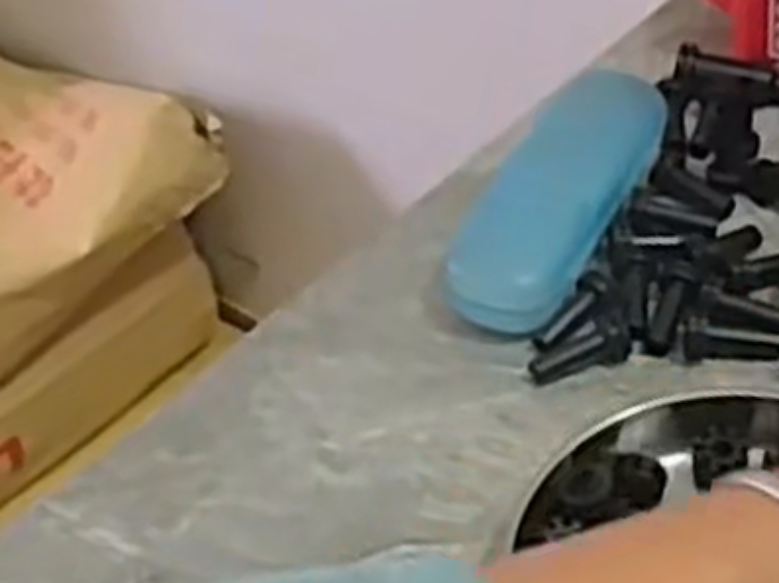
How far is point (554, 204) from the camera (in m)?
0.588
